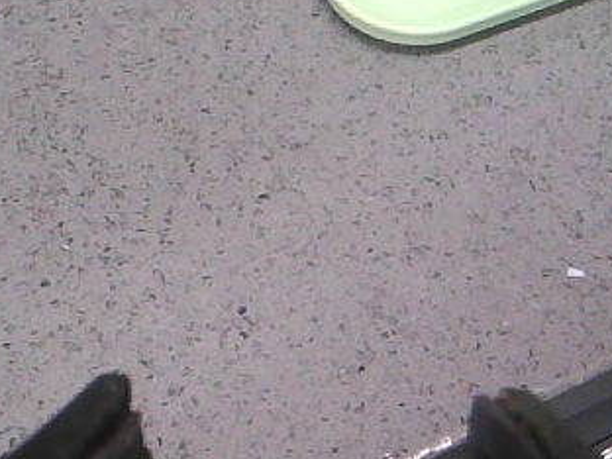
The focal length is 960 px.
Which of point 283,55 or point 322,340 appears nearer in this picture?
point 322,340

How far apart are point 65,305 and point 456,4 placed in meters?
0.177

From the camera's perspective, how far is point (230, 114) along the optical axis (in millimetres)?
329

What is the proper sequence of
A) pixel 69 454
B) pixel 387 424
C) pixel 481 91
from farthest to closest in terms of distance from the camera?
pixel 481 91 > pixel 387 424 > pixel 69 454

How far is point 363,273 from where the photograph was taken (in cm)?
29.7

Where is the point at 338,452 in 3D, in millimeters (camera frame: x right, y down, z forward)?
(9, 62, 267)

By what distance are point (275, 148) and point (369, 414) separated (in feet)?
0.321

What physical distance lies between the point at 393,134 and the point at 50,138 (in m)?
0.115

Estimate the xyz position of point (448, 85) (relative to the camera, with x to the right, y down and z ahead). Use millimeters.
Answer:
(50, -51, 337)

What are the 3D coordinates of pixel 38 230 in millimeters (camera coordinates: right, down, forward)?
(-84, 0, 304)

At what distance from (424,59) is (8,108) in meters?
0.145

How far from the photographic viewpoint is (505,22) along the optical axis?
0.353m

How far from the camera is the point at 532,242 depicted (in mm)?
304

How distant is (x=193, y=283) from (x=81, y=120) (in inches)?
2.93

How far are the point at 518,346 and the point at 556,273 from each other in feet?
0.094

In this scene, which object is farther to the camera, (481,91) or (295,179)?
(481,91)

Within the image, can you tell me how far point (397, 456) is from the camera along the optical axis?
0.267 m

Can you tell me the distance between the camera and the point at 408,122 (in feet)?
1.078

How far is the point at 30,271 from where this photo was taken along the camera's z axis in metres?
0.296

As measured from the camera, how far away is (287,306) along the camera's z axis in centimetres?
29.1

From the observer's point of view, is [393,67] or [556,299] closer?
[556,299]

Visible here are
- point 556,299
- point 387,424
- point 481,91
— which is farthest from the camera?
point 481,91

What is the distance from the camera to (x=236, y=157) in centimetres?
32.0
